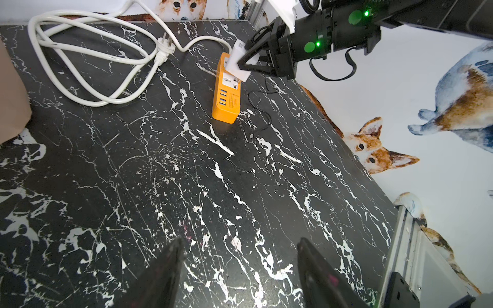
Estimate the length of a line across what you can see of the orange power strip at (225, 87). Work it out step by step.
Real span ≈ 5.2 cm
Edges: (215, 86), (240, 89)
Span in the image = √((240 - 215)² + (89 - 86)²) = 25 px
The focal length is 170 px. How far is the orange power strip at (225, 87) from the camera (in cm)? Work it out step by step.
Depth = focal length · real span / span in the image = 170 · 5.2 / 25 = 35.4 cm
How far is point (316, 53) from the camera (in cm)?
25.9
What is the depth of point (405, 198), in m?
0.486
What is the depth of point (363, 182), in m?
0.459
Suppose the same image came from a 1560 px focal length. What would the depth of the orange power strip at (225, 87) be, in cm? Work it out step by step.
Depth = focal length · real span / span in the image = 1560 · 5.2 / 25 = 324.5 cm
